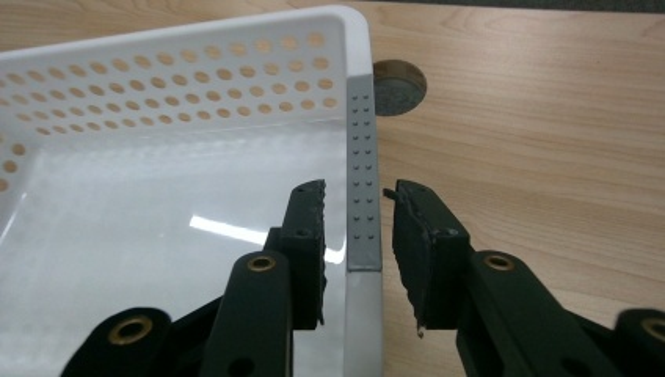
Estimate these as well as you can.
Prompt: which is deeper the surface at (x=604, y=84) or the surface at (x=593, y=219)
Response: The surface at (x=604, y=84)

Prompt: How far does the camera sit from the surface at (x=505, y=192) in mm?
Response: ~183 mm

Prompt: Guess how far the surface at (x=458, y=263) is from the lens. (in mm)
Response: ~74 mm

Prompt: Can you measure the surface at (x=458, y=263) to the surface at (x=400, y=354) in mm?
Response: ~104 mm

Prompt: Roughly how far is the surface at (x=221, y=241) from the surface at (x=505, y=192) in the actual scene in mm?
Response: ~162 mm

